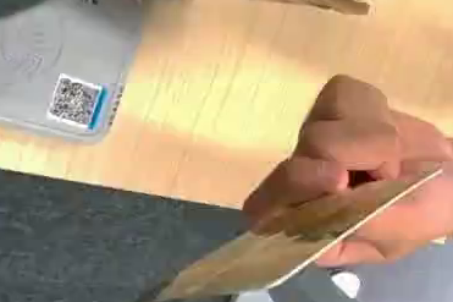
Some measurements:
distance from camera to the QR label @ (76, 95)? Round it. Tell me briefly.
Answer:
Close to 10 inches.
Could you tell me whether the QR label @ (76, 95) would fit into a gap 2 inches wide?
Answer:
yes
